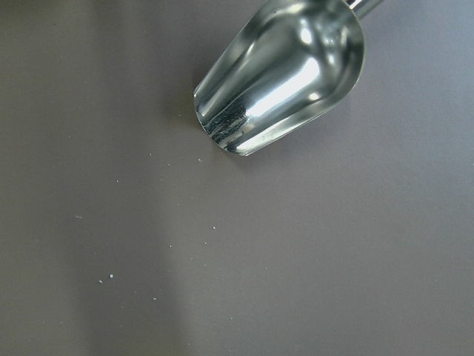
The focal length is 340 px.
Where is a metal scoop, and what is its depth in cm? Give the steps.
Pixel: (293, 61)
Edges: (246, 24), (335, 105)
Apparent size = √((335 - 246)² + (105 - 24)²) = 120 px
Real size ≈ 9.6 cm
Distance = focal length × real size / apparent size = 340 × 9.6 / 120 = 27.2 cm
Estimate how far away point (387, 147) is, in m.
0.317
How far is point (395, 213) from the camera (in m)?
0.322
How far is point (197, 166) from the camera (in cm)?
30.9
